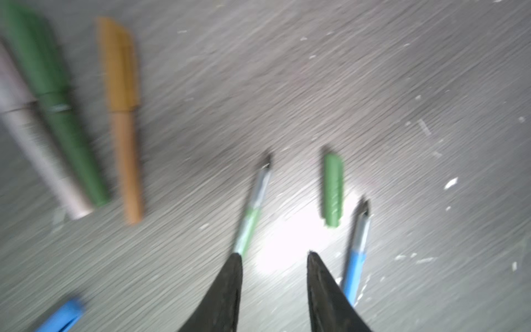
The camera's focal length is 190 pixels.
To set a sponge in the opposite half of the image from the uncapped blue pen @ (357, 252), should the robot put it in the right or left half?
left
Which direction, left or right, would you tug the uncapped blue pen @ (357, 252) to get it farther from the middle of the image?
right
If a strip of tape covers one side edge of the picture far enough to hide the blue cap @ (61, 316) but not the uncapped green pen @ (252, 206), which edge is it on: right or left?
left
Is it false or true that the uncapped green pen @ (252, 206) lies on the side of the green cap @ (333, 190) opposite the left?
false
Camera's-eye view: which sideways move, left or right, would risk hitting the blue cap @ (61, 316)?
left
